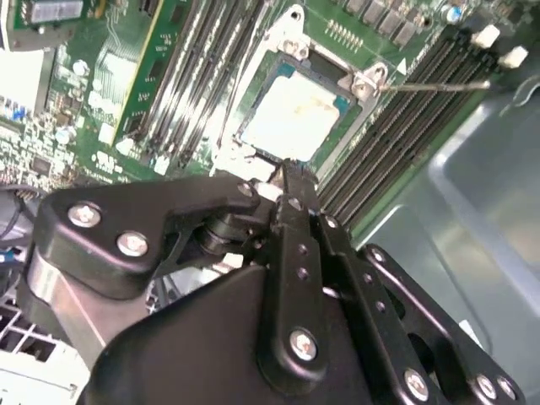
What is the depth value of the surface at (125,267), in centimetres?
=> 6.4 cm.
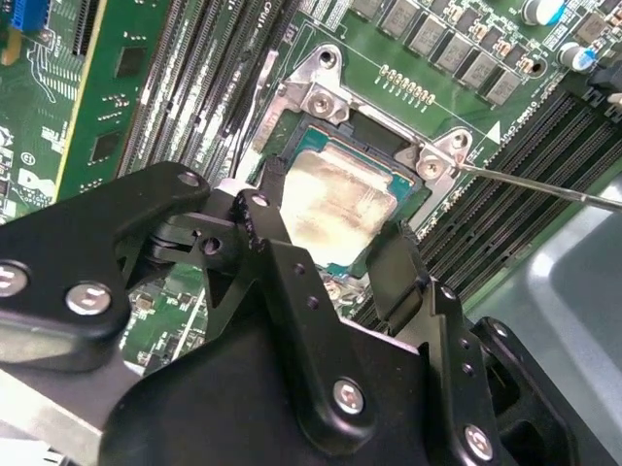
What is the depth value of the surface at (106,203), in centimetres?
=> 7.9 cm.
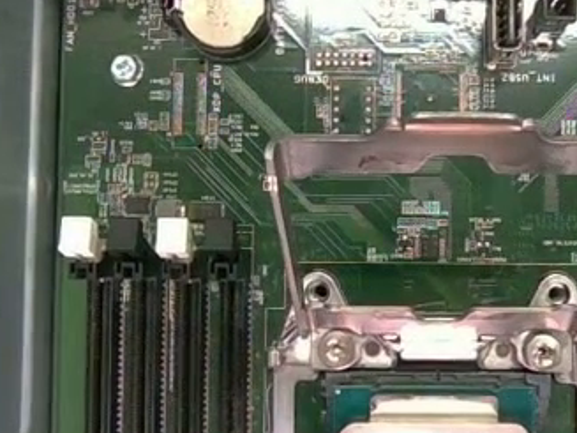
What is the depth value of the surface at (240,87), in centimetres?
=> 16.9 cm.
